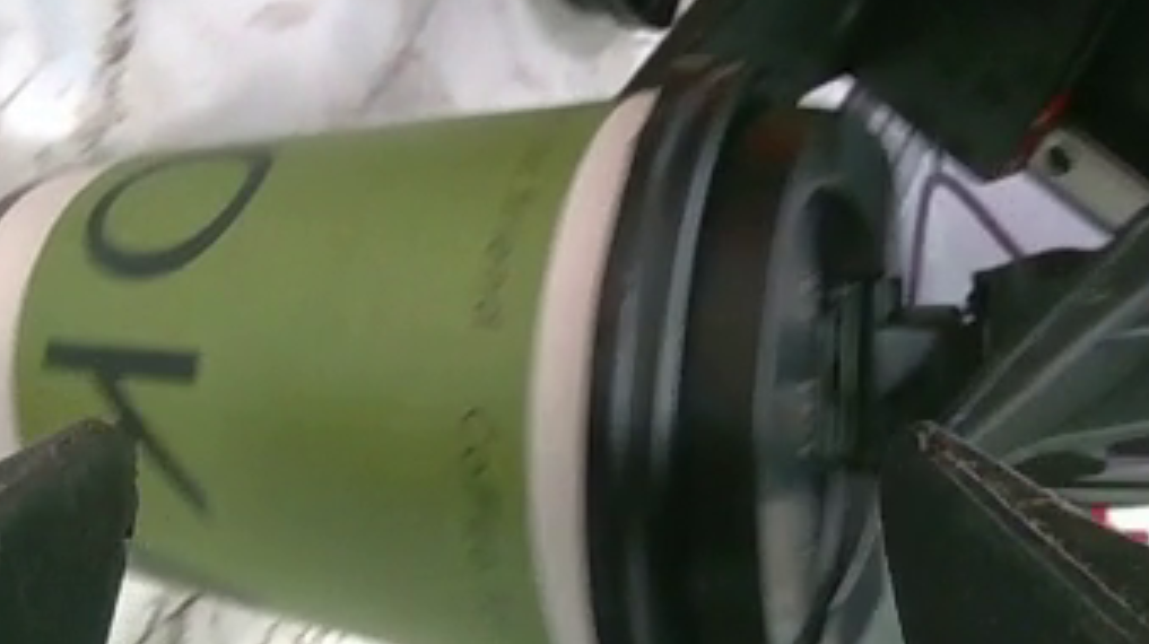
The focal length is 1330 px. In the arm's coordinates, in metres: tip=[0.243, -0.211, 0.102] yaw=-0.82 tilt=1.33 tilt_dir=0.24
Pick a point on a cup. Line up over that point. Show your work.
Cup: at (476, 391)
Going straight down, the gripper lands at: (501, 454)
Offset right in the picture ≈ 0.001 m
Offset up in the picture ≈ 0.007 m
Picture right, in the arm's axes = (cos(yaw), sin(yaw)) = (cos(-0.82), sin(-0.82)) = (0.682, -0.731)
Picture up, in the arm's axes = (-sin(yaw), cos(yaw)) = (0.731, 0.682)
Move = offset right × picture right + offset up × picture up = 0.001 × (0.682, -0.731) + 0.007 × (0.731, 0.682) = (0.006, 0.004) m
Goal = tip + move = (0.243, -0.211) + (0.006, 0.004) = (0.249, -0.207) m
Distance to move = √(0.006² + 0.004²) = 0.007 m
Lined up before moving (within 0.02 m)? 0.007 < 0.02, so yes
